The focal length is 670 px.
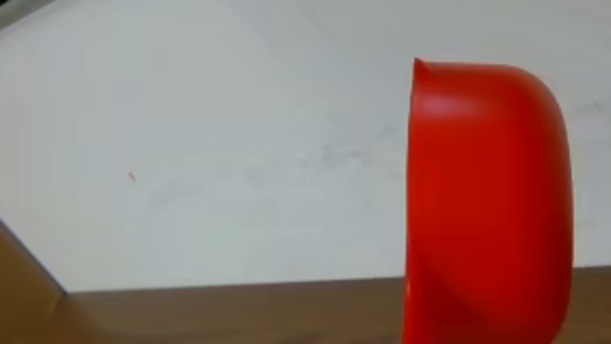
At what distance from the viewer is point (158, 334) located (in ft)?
2.652

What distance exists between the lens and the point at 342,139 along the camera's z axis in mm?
576

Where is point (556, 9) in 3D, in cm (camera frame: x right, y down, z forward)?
(16.0, -10.3, 41.0)

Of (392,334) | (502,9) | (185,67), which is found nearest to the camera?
(502,9)

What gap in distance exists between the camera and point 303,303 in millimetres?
699

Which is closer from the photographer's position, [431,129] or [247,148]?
[431,129]

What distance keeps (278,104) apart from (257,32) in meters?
0.068

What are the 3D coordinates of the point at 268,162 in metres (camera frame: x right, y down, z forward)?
(-0.032, -0.009, 0.643)

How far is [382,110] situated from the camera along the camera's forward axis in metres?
0.535

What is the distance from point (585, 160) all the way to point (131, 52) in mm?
416

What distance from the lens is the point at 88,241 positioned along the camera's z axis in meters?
0.930

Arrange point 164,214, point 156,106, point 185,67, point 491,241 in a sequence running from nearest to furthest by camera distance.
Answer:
point 491,241, point 185,67, point 156,106, point 164,214

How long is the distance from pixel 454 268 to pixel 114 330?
2.757 feet

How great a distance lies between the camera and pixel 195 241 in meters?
0.793

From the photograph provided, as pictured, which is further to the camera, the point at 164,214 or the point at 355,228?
the point at 164,214

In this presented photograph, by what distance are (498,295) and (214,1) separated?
496 millimetres

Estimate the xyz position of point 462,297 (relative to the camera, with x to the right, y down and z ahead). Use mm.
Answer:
(24, 19, 99)

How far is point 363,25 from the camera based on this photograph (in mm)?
495

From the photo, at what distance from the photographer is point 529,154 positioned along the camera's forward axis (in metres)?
0.099

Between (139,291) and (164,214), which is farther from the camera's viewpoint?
(139,291)

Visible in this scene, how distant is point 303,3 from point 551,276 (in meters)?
0.439

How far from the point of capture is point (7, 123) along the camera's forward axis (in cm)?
84.5

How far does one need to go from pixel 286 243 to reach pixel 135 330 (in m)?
0.263
